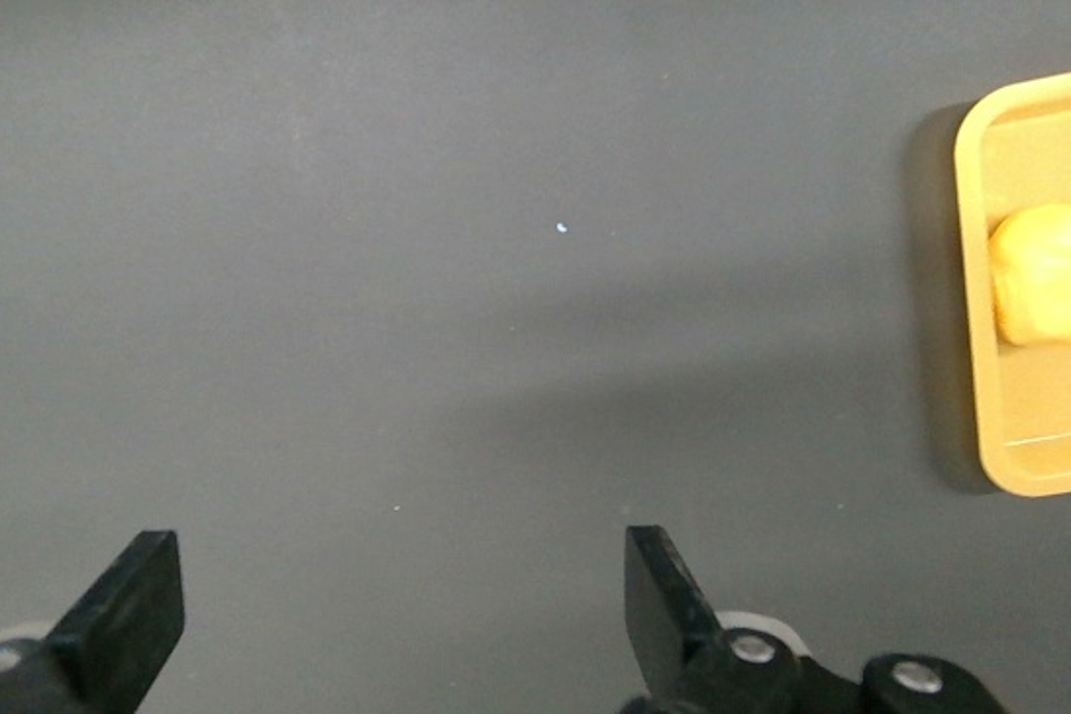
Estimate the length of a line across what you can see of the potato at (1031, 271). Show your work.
Physical size ≈ 8.3 cm
Endpoints: (1031, 208), (1031, 346)
Apparent size = 346 - 208 = 138 px
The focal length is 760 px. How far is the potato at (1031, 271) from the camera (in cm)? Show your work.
Depth = focal length · physical size / apparent size = 760 · 8.3 / 138 = 45.7 cm
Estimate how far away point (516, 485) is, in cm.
52.9
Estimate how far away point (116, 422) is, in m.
0.53
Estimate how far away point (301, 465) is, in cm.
53.2
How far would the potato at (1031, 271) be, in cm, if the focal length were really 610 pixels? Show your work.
Depth = focal length · physical size / apparent size = 610 · 8.3 / 138 = 36.7 cm
